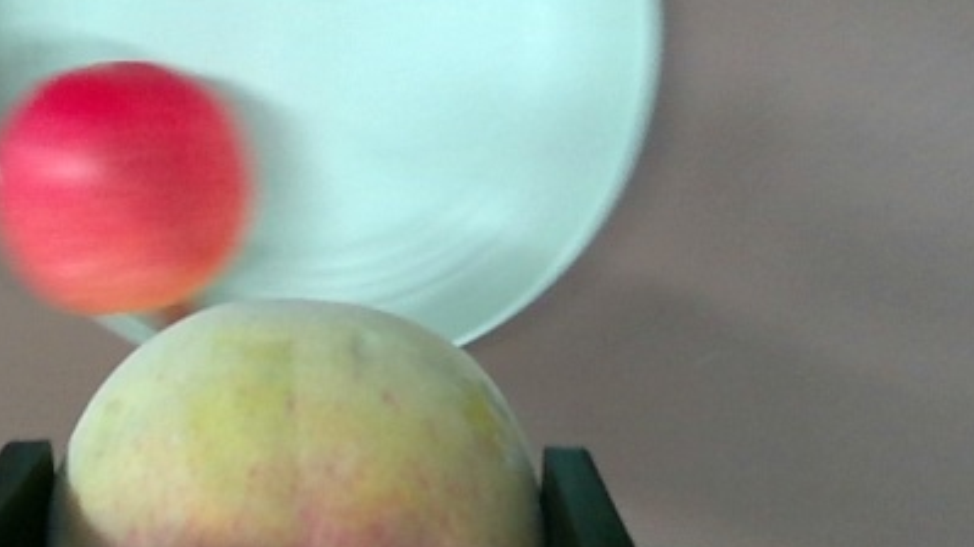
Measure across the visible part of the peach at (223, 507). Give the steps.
Physical size ≈ 7.1 cm
Edge pixels: (54, 507), (538, 507)
Apparent size = 538 - 54 = 484 px
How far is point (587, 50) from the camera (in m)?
0.312
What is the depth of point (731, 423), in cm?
34.4
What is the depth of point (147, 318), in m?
0.325
